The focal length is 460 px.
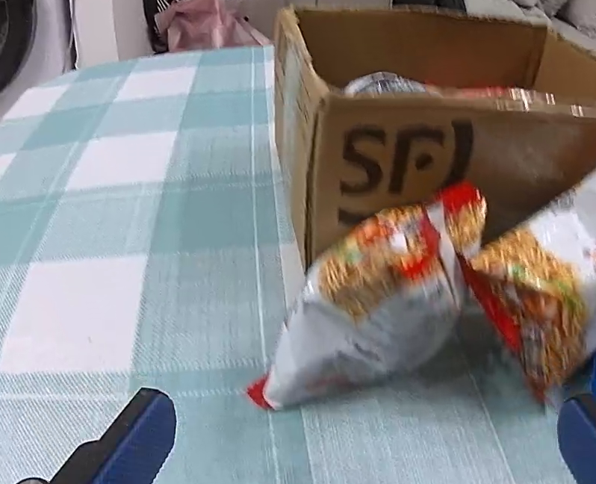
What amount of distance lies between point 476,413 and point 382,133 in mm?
129

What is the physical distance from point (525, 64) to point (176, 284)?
1.028ft

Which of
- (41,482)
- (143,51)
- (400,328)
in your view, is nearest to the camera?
(41,482)

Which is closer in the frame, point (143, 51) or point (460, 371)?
point (460, 371)

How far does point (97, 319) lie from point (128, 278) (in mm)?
33

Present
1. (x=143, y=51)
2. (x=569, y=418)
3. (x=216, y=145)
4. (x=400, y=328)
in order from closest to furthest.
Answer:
1. (x=569, y=418)
2. (x=400, y=328)
3. (x=216, y=145)
4. (x=143, y=51)

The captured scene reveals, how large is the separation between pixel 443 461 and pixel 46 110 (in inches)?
20.29

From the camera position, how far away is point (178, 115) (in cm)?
42.1

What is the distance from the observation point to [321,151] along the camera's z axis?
7.46 inches

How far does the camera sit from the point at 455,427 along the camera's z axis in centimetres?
17.9

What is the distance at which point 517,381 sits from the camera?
0.20m

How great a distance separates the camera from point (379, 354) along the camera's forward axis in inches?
6.49

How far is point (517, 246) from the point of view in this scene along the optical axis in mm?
170

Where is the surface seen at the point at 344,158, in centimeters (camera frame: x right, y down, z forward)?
(1.9, -3.5, 19.2)

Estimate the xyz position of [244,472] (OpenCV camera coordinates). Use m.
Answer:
(-0.024, 0.091, 0.168)

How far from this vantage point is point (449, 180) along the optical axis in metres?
0.20

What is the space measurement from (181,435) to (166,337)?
0.06 metres

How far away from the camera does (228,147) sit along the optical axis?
37.2 centimetres

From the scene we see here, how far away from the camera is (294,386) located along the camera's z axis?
185 millimetres

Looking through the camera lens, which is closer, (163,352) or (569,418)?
(569,418)

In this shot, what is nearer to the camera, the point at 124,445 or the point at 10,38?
the point at 124,445

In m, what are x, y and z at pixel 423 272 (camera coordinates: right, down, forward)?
(0.041, 0.010, 0.148)

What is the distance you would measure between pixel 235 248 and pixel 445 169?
13.6 cm
